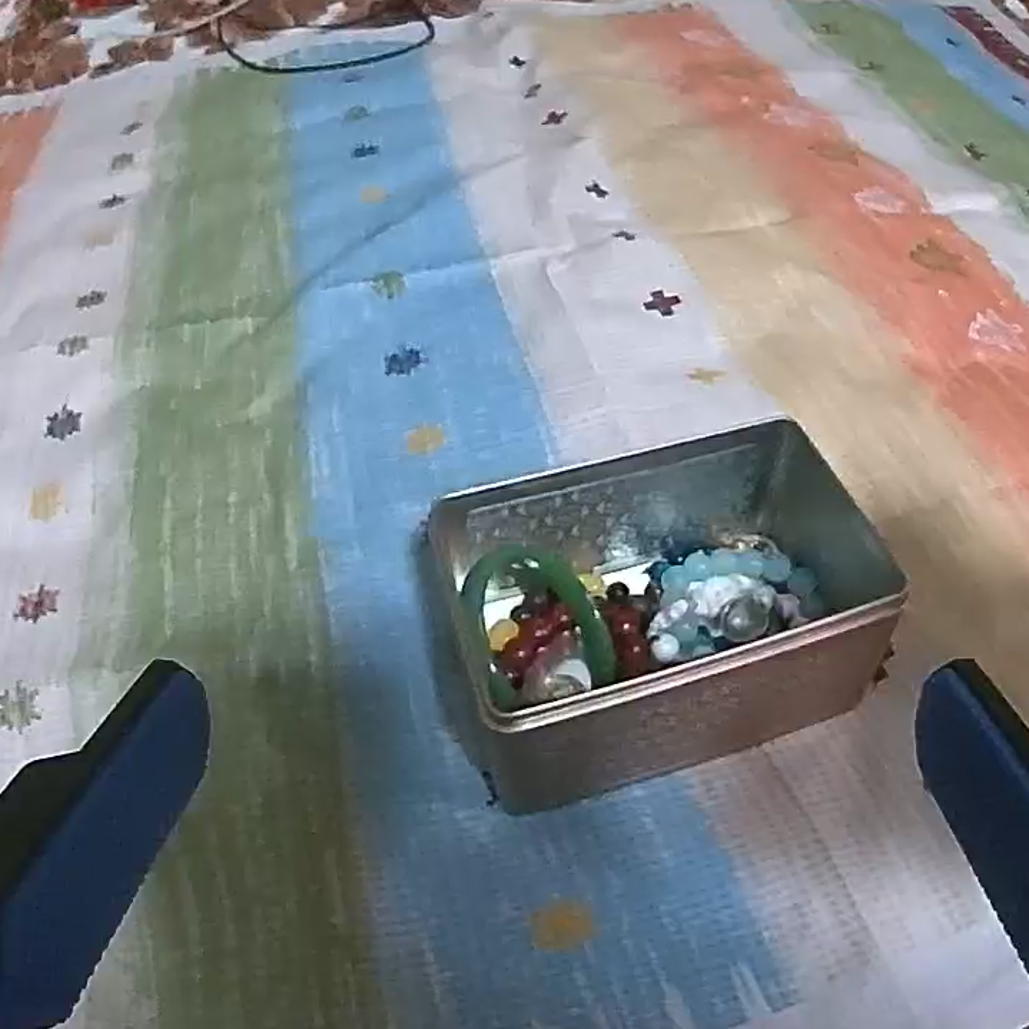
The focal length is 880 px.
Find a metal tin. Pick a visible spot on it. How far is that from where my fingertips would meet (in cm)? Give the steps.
Where the fingertips would meet: pixel (559, 657), depth ~ 13.1 cm
Metal tin: pixel (763, 474), depth ~ 34.4 cm
Ahead = object depth - fingertip depth = 34.4 - 13.1 = 21.3 cm
Right of the fingertips ~ 8.1 cm
Down from the fingertips ~ -1.6 cm
Straight-line distance = sqrt(ahead**2 + right**2 + down**2) = sqrt(21.3**2 + 8.1**2 + (-1.6)**2) = 22.8 cm
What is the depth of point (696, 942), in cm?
24.0
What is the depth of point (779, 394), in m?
0.429
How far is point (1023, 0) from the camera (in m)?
0.926
